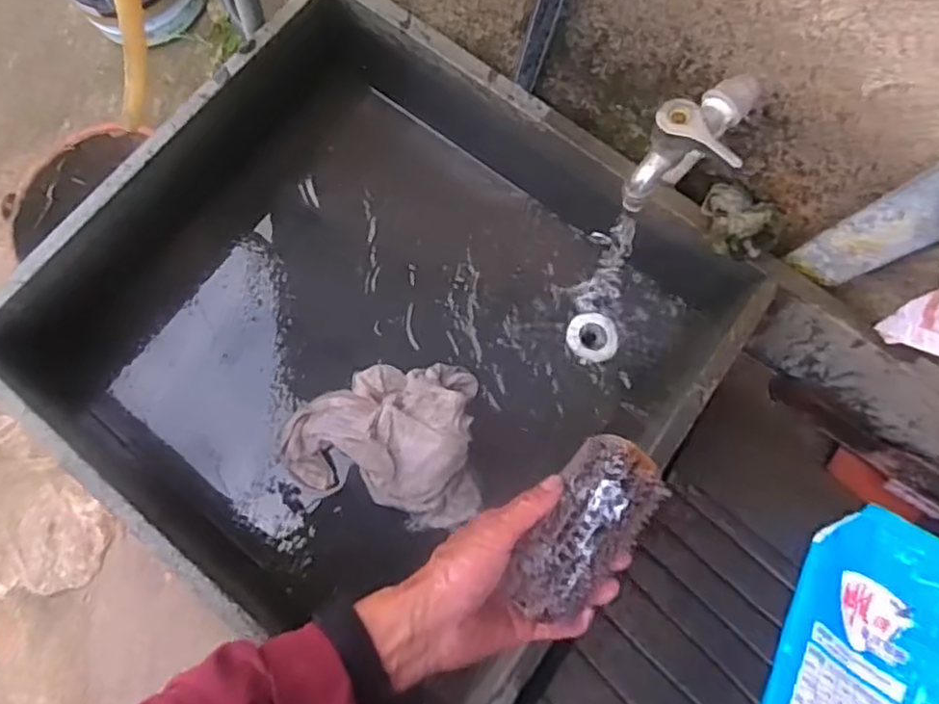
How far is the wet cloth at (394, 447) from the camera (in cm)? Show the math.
Endpoints: (279, 446), (469, 446)
Real size ≈ 20.1 cm
Size in the image = 469 − 279 = 190 px
Focal length ≈ 670 px
Depth = focal length × real size ÷ size in the image = 670 × 20.1 ÷ 190 = 70.9 cm
